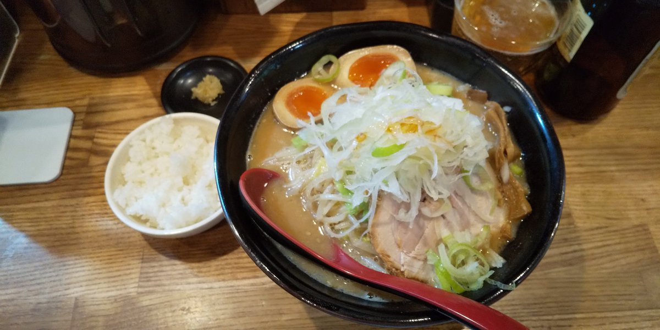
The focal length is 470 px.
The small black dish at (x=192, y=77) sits 40 centimeters from the camera.
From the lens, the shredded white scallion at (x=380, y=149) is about 28 centimeters away.
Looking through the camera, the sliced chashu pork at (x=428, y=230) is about 29 centimeters away.
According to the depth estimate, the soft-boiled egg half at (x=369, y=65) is 35 centimeters from the camera.
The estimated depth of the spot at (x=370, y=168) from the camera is 28 centimeters.
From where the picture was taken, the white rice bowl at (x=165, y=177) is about 34 centimeters away.
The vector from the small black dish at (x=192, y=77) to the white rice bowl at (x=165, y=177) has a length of 10 centimeters.
